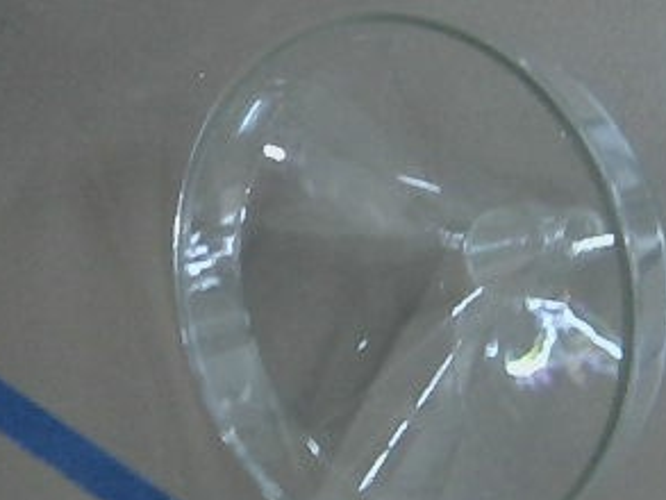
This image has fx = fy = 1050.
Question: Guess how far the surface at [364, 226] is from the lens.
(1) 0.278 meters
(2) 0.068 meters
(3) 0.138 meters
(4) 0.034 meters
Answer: 1

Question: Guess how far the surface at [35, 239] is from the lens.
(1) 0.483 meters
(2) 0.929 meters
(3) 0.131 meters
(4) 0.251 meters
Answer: 4

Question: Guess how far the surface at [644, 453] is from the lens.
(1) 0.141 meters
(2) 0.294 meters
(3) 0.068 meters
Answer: 2

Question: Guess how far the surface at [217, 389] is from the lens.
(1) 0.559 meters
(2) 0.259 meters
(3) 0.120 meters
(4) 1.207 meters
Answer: 2

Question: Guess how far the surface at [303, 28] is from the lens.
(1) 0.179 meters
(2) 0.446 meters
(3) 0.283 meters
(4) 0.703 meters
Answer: 3

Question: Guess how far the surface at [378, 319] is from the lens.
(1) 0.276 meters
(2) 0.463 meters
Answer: 1

